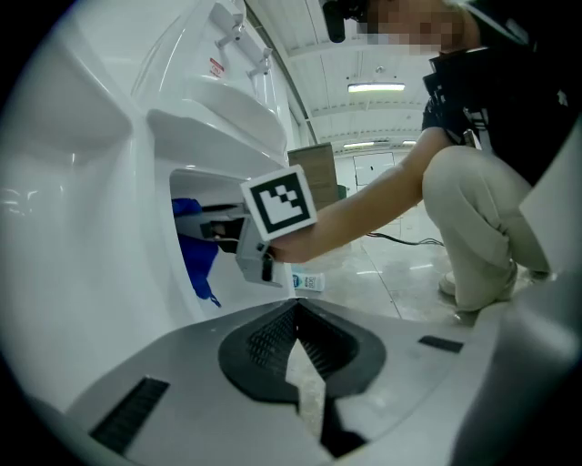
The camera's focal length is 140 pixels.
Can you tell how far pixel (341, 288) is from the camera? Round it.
~46 centimeters
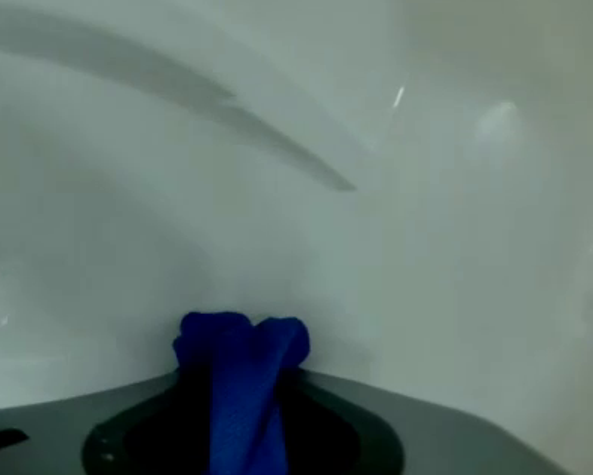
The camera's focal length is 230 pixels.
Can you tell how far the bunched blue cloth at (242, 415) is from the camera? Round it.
~7 centimeters
